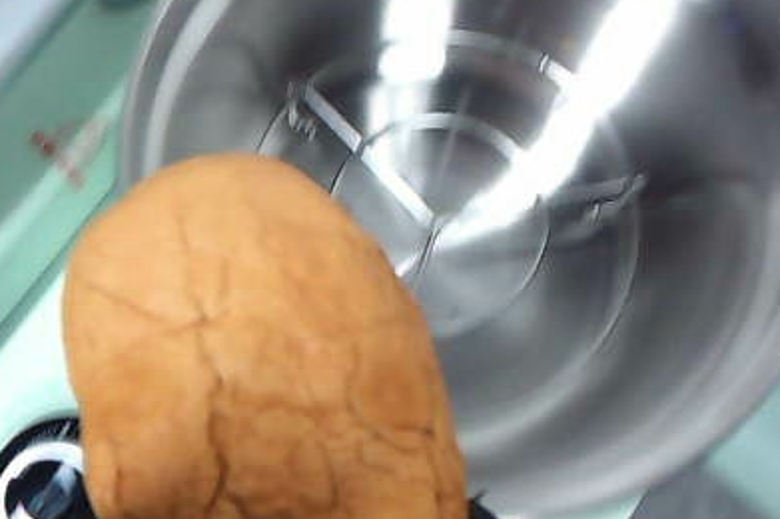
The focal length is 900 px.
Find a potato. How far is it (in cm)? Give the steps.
Location: (274, 462)
Endpoints: (96, 512), (458, 455)
Span in the image = √((458 − 96)² + (512 − 455)²) = 366 px
Actual span ≈ 4.7 cm
Depth = focal length × actual span ÷ span in the image = 900 × 4.7 ÷ 366 = 11.6 cm
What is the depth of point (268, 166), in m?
0.125
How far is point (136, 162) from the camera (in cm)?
19.6
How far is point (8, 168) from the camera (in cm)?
24.9
